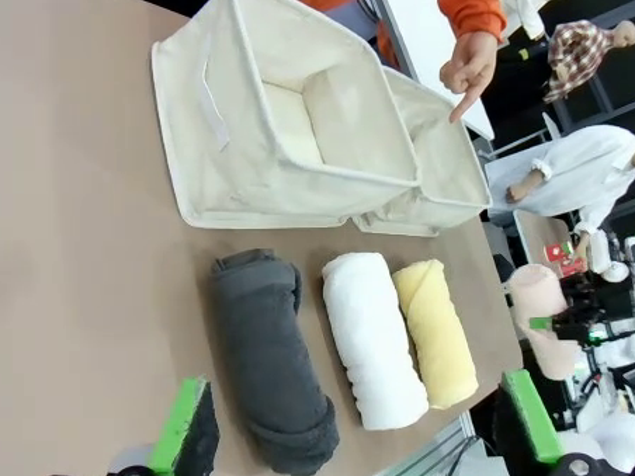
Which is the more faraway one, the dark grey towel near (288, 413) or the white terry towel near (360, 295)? The white terry towel is further away.
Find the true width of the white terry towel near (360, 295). 0.081 meters or so.
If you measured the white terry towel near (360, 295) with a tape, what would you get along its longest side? That's around 0.205 meters.
